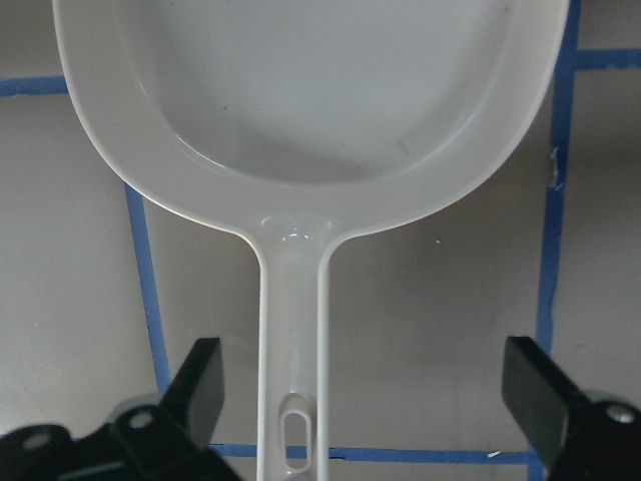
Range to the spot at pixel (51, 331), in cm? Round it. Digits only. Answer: 30
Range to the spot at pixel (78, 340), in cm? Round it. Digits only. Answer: 30
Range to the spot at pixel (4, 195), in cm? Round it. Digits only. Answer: 28
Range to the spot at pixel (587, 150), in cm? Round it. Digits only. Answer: 25
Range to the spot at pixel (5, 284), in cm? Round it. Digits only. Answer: 29
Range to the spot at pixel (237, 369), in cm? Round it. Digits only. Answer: 29
